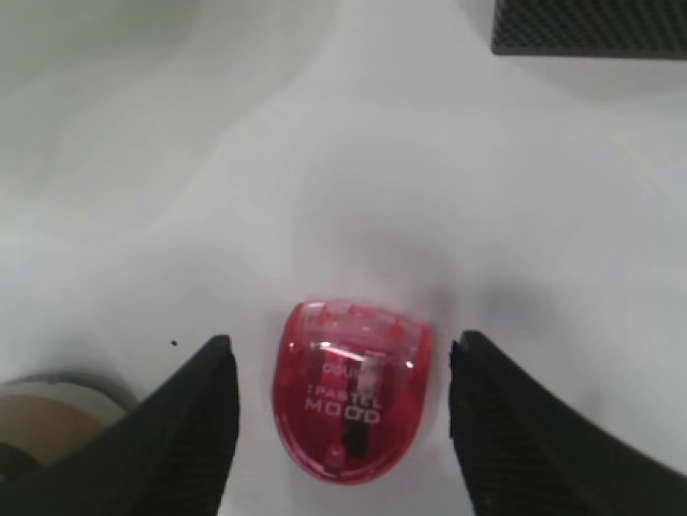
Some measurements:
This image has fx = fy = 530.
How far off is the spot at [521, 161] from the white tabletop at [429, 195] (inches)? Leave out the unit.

1.0

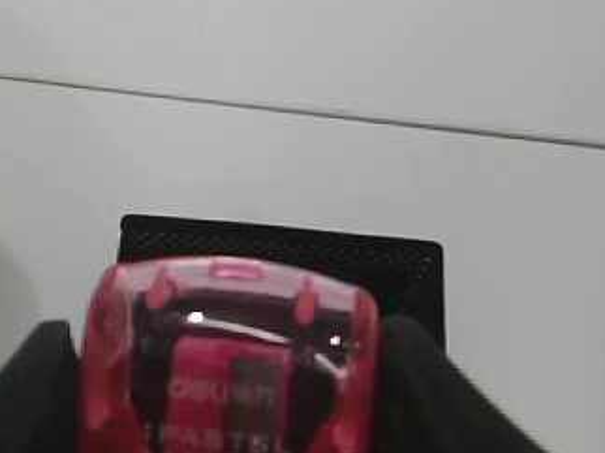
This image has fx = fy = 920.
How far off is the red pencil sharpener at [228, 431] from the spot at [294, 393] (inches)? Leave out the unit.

0.3

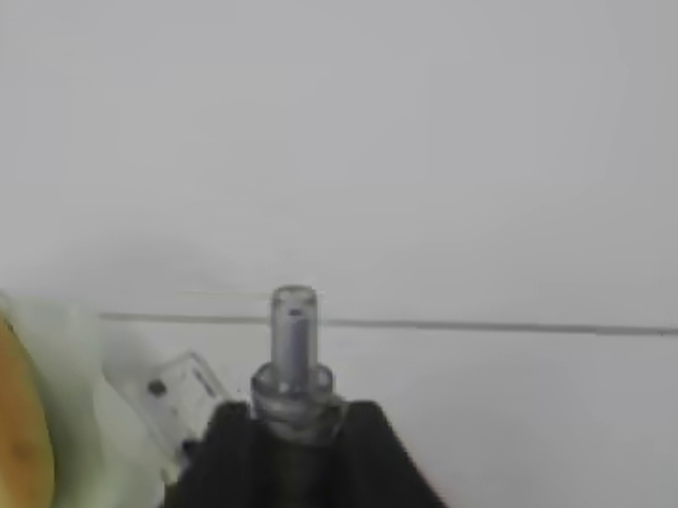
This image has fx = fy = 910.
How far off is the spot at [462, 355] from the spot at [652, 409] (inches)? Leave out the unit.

3.2

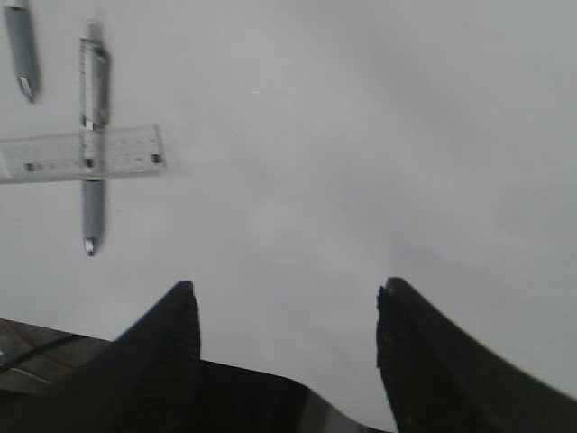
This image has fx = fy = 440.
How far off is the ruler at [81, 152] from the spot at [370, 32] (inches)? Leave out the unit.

7.4

